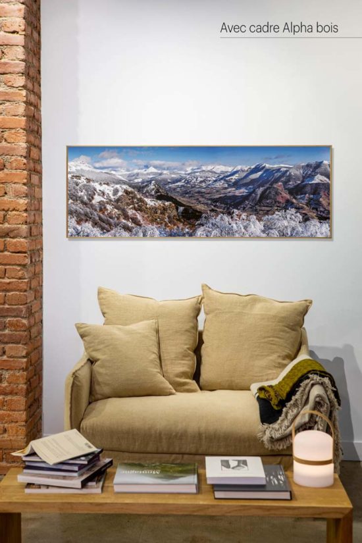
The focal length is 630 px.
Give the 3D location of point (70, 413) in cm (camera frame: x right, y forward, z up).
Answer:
(-55, 311, -71)

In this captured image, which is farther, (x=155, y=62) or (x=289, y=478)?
(x=155, y=62)

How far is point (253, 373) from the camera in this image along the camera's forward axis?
11.6ft

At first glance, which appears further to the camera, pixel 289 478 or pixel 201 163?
pixel 201 163

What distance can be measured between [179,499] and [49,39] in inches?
118

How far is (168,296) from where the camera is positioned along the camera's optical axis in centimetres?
410

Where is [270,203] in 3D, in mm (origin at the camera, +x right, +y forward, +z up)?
(580, 4047, 438)

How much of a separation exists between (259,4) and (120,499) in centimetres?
310

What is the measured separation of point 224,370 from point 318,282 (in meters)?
0.93

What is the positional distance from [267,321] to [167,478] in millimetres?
1471

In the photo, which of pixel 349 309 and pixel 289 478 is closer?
pixel 289 478

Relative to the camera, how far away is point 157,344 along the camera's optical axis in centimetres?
360

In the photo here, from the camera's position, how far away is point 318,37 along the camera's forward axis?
3.94 m

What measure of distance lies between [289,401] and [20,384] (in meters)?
1.60

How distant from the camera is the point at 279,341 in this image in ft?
11.7

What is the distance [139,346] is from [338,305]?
1375 mm

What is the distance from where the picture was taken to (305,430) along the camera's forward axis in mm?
2986

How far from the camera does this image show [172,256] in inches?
161

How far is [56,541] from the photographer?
9.32 ft

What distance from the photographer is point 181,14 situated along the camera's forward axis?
396cm

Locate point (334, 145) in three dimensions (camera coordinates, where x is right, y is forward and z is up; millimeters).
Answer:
(976, 3979, 798)
